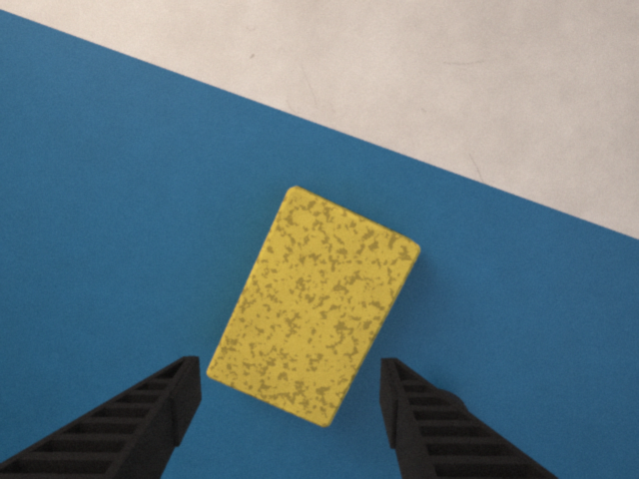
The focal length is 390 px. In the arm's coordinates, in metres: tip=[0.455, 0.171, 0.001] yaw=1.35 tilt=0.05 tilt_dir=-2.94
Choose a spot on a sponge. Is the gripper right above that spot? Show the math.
Sponge: pixel (312, 306)
Going straight down, the gripper lands at: (303, 311)
Offset right in the picture ≈ 0.005 m
Offset up in the picture ≈ 0.003 m
Picture right, in the arm's axes = (cos(yaw), sin(yaw)) = (cos(1.35), sin(1.35)) = (0.219, 0.976)
Picture up, in the arm's axes = (-sin(yaw), cos(yaw)) = (-0.976, 0.219)
Move = offset right * picture right + offset up * picture up = 0.005 * (0.219, 0.976) + 0.003 * (-0.976, 0.219) = (-0.002, 0.006) m
Target = tip + move = (0.455, 0.171) + (-0.002, 0.006) = (0.453, 0.177) m
Length of the move = sqrt((-0.002)^2 + 0.006^2) = 0.006 m
Lined up (within 0.02 m)? 0.006 < 0.02, so yes
